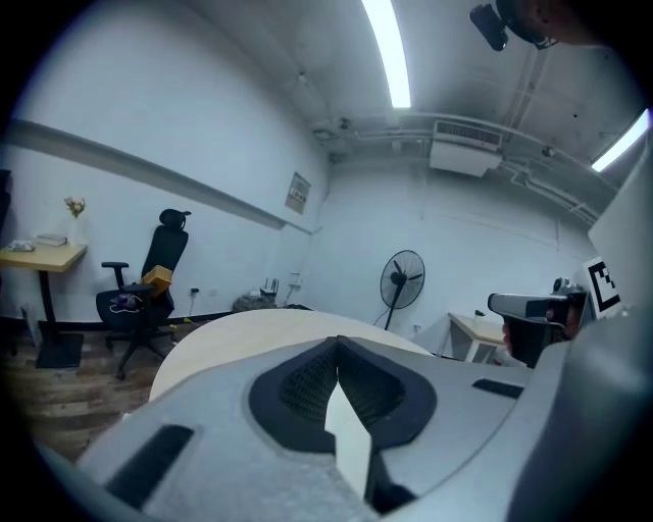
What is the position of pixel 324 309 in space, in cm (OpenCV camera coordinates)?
(-7.6, 82.7, 254.6)

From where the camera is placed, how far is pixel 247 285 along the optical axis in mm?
1880

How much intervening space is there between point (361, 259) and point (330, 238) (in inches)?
26.17

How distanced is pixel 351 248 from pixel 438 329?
70.67 inches

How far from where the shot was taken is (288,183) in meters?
1.941

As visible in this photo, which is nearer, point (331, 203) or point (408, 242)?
point (408, 242)

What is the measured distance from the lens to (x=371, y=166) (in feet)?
7.933

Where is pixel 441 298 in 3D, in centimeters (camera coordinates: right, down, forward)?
(156.4, 52.5, 185.6)

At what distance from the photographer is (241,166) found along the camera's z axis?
1325mm

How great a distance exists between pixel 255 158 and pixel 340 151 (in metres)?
1.647

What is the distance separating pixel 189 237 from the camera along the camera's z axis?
114.6cm

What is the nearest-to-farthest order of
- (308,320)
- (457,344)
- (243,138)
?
(308,320) < (243,138) < (457,344)

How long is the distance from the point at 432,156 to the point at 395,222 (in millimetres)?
1119

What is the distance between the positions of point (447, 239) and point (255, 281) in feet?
9.073

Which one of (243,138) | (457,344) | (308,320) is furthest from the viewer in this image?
(457,344)

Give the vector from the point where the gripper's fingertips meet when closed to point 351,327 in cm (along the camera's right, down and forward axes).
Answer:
(10.9, 30.5, 67.0)

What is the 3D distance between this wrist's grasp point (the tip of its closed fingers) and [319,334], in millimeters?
576

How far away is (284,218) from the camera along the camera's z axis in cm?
206.4

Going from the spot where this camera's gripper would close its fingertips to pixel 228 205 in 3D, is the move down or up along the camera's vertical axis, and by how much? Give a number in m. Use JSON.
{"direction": "up", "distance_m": 0.645}

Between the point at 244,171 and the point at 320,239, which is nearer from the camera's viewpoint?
the point at 244,171

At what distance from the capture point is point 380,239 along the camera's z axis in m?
2.283

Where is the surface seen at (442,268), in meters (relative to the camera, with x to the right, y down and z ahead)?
(1.582, 0.110, 1.886)

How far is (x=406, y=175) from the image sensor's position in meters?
2.172

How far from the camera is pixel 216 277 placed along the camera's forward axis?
4.893 ft

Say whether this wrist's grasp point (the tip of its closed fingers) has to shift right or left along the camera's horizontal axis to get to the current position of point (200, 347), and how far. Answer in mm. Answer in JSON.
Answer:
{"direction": "left", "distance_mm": 370}

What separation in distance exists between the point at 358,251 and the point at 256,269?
60.31 inches

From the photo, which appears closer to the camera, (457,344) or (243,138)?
(243,138)
